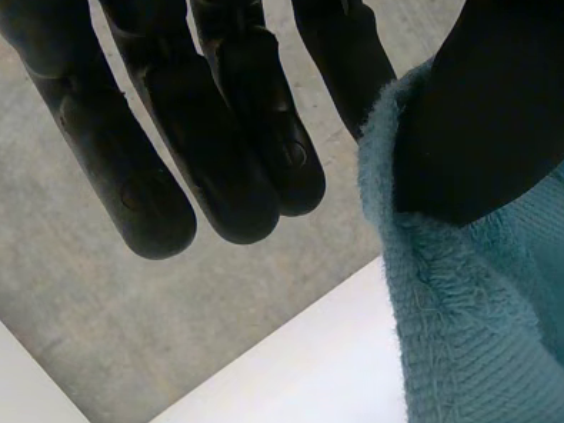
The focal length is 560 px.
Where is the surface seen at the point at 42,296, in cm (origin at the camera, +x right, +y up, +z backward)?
(-26.0, -9.3, -61.4)

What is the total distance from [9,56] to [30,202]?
0.148m

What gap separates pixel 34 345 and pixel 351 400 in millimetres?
388

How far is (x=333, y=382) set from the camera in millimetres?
445

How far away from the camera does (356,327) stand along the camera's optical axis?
514 millimetres

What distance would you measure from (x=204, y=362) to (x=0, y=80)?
36.7 cm

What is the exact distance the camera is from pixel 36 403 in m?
0.552

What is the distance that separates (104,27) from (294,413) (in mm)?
426

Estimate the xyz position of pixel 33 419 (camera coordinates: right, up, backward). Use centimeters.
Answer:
(-23.7, -19.9, -53.1)

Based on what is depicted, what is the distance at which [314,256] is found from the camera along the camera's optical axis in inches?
25.22

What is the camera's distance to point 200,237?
2.054 feet

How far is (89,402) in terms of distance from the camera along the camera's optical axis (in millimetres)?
630

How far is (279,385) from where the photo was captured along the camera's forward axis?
19.76 inches

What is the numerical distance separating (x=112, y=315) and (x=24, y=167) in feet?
0.593

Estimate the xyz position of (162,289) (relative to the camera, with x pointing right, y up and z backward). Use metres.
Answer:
(-0.133, -0.088, -0.627)

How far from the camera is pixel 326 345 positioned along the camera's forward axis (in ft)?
1.700

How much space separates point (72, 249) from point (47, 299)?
62mm

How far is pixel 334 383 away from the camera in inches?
17.43
